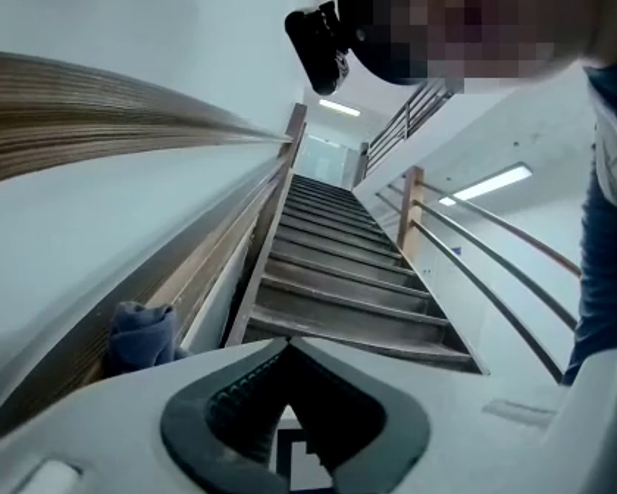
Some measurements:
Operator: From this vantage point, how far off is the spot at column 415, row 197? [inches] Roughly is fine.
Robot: about 83 in
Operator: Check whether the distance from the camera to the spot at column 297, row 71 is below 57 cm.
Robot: no
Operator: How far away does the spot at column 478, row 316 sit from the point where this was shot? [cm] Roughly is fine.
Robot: about 220 cm
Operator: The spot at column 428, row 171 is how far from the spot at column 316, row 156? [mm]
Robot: about 4609 mm
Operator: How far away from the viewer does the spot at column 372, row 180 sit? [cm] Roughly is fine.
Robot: about 324 cm
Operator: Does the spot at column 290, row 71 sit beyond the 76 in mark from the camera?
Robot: no
